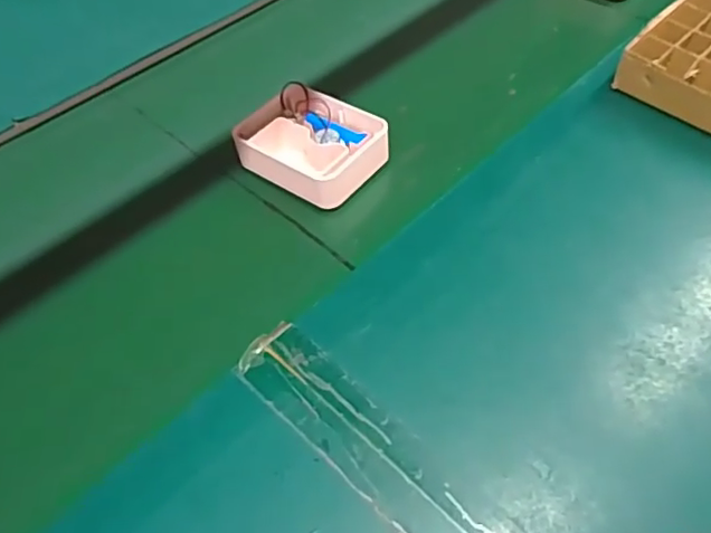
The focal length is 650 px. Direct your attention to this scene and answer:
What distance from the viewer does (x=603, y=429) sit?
448 millimetres

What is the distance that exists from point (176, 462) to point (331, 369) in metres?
0.122

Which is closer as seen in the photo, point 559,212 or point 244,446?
point 244,446

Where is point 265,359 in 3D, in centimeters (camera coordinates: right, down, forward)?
(-6.6, 6.6, 48.7)

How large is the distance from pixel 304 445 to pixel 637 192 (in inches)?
14.48

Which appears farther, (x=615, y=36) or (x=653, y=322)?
(x=615, y=36)

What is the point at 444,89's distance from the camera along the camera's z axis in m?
0.690

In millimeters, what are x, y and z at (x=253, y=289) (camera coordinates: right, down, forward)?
(-85, 18, 549)

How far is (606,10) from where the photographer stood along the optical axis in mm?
776

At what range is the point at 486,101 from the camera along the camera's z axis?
26.53 inches

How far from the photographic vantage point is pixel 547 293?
517 mm

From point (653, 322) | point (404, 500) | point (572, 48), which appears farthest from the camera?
point (572, 48)

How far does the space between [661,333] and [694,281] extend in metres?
0.062

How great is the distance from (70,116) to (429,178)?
0.389m

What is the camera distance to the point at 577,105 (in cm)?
64.5

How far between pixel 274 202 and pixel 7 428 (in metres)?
0.277

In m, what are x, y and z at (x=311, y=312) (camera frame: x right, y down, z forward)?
(-0.034, 0.034, 0.519)

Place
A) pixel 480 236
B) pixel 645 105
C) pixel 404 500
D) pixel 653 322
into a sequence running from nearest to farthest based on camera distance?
pixel 404 500 → pixel 653 322 → pixel 480 236 → pixel 645 105

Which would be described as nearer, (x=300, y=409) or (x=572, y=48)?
(x=300, y=409)

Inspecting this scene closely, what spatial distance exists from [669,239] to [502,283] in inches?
6.10

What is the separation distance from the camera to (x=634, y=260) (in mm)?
536

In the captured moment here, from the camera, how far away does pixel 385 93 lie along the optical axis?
2.238 feet

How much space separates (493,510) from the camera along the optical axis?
1.382ft
